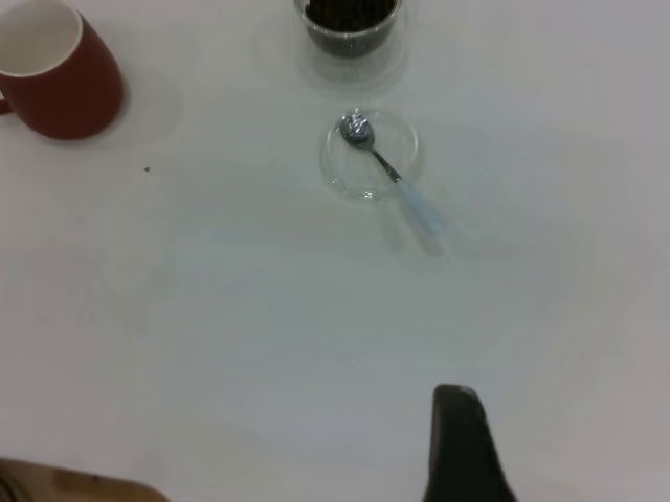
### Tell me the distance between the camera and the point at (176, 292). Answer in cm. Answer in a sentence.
Judging by eye, the point at (176, 292) is 48.3cm from the camera.

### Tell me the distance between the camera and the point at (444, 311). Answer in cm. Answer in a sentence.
Judging by eye, the point at (444, 311) is 46.8cm from the camera.

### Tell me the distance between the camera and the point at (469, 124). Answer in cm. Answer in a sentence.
Judging by eye, the point at (469, 124) is 52.9cm from the camera.

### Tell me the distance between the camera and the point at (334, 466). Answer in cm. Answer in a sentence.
Judging by eye, the point at (334, 466) is 43.1cm from the camera.

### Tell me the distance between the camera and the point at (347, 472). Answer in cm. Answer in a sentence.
Judging by eye, the point at (347, 472) is 42.9cm from the camera.

